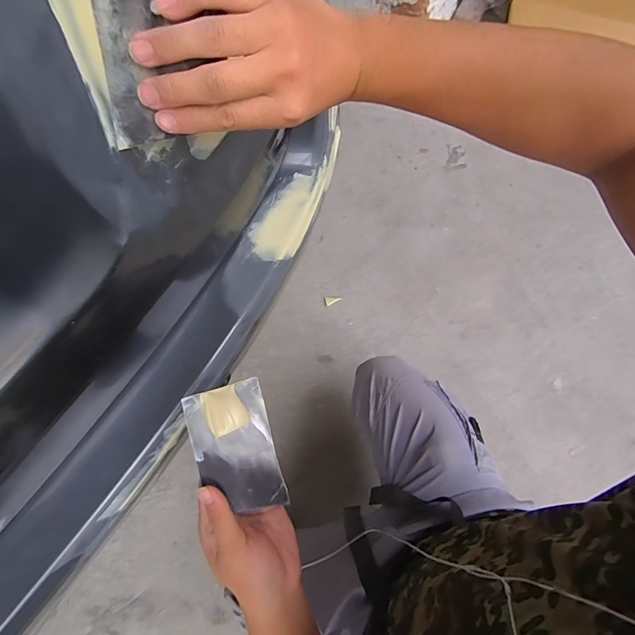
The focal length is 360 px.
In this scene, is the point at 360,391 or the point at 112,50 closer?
the point at 112,50

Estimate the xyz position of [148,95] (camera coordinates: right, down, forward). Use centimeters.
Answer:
(-10.9, -14.2, 23.0)

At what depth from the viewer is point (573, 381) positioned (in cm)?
96.3

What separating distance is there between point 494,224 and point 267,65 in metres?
1.128

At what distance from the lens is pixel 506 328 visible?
1016 millimetres

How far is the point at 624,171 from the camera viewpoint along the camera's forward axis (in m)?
0.257

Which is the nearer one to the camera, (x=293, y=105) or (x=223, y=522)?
(x=293, y=105)

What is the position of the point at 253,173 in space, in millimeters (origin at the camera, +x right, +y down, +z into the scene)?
(-88, -200, 497)

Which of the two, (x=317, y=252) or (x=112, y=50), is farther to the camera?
(x=317, y=252)

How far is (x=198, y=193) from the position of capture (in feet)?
1.119

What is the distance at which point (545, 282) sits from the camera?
3.546 feet

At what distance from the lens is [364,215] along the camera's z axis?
1.190m

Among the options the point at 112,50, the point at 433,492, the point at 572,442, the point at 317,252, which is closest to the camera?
the point at 112,50

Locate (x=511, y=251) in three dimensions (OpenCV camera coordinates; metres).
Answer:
(0.619, -0.211, 1.146)

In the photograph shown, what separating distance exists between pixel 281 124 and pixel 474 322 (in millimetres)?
927

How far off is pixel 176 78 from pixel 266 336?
867 mm

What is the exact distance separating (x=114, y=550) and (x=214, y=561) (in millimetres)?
732

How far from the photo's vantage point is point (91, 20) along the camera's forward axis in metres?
0.206

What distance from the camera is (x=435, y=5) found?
4.396 feet

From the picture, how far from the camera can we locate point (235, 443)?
34.5 cm

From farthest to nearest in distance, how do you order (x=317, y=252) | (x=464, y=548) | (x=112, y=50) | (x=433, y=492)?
(x=317, y=252) > (x=433, y=492) > (x=464, y=548) > (x=112, y=50)

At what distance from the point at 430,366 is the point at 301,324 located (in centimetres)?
38.7

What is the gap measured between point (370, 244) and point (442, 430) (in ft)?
2.199
